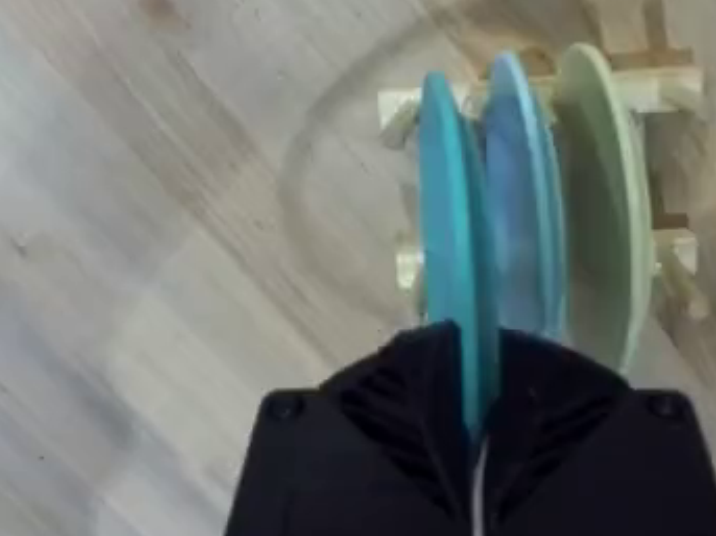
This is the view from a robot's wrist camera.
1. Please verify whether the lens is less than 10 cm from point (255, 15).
No.
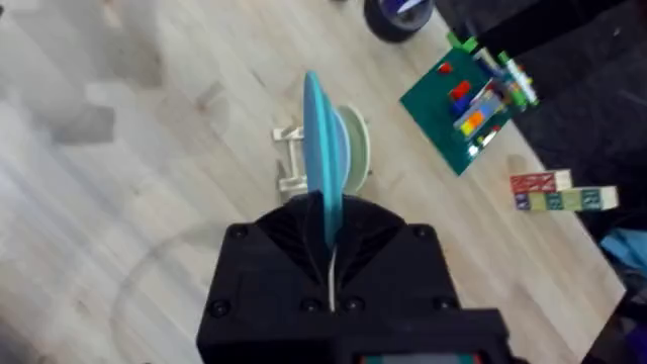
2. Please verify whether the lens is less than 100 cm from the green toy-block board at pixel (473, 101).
Yes.
